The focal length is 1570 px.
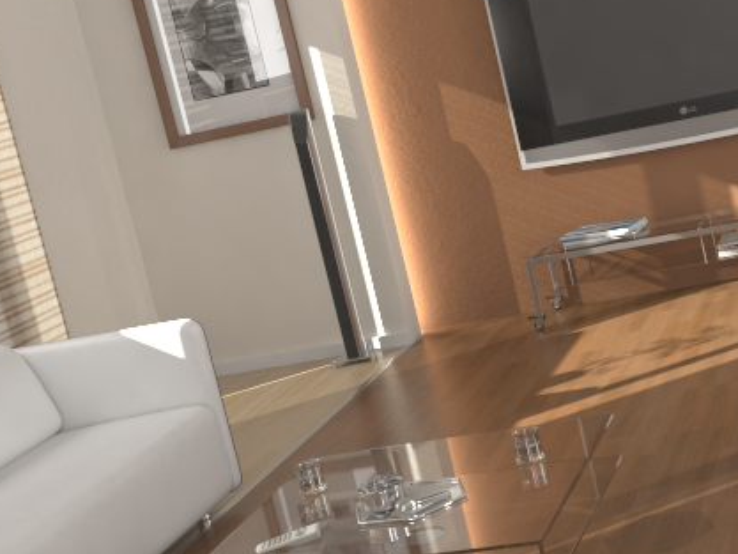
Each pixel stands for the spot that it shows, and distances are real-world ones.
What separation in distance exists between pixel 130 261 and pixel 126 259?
1.2 inches

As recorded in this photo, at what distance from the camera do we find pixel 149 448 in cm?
487

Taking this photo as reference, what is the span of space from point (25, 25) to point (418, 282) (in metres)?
2.11

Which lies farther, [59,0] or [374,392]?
[59,0]

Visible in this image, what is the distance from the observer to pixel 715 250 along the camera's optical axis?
679cm

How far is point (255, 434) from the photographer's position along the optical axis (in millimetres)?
6302

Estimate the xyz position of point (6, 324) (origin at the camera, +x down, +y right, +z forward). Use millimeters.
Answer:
(191, -1452, 6505)

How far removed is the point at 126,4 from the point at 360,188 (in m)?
1.38

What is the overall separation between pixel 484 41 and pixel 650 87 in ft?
2.65

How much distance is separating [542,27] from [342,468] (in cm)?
315

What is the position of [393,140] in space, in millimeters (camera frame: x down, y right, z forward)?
(-639, 119, 7369)

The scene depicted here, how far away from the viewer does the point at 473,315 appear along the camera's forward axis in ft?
24.4

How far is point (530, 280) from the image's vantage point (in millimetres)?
6851

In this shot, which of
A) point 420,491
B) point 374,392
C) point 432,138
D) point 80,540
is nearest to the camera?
point 420,491

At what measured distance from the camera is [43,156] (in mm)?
7001

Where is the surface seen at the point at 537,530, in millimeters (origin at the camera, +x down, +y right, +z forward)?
(564, 375, 3488)

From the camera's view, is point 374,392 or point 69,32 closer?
point 374,392

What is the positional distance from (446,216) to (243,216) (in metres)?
0.95

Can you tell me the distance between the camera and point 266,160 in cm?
733

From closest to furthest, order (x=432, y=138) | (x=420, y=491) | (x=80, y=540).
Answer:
(x=420, y=491) → (x=80, y=540) → (x=432, y=138)

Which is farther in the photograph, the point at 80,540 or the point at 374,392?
the point at 374,392

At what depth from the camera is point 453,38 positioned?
7.17 metres

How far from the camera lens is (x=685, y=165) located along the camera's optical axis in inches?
274
